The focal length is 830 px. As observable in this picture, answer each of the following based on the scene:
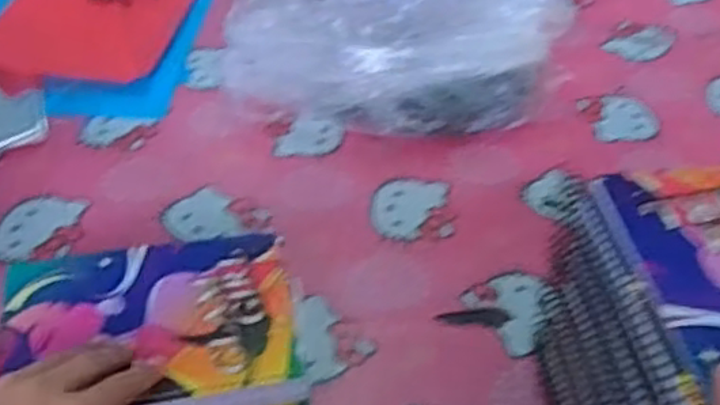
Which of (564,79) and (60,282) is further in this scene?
(564,79)

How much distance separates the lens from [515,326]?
630 mm

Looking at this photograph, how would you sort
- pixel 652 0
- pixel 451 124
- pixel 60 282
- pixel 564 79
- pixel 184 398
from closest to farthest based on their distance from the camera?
pixel 184 398, pixel 60 282, pixel 451 124, pixel 564 79, pixel 652 0

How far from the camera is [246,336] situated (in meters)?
0.579

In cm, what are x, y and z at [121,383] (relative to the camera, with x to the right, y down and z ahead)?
(-14.6, 11.1, 51.4)

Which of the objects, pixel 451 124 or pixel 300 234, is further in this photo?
pixel 451 124

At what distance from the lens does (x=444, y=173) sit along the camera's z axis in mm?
776

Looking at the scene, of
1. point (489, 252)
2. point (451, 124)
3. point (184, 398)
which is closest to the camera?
point (184, 398)

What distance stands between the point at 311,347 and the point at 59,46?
20.48 inches

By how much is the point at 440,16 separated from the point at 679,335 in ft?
1.441

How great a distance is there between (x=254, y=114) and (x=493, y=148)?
0.240 meters

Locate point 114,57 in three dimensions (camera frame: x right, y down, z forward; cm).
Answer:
(-27.0, -16.0, 92.1)

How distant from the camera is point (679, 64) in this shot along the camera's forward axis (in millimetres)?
923

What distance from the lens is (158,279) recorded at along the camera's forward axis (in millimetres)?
616

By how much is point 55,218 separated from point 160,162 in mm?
113

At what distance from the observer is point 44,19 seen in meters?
0.988

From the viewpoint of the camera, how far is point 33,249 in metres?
0.696

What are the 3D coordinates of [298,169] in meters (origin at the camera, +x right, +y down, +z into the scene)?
(-0.058, -0.031, 0.783)

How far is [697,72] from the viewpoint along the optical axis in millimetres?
910

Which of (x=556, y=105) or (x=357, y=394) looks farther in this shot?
(x=556, y=105)

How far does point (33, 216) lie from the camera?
2.382 ft

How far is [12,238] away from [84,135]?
5.78 inches

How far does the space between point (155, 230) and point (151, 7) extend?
40.1 centimetres
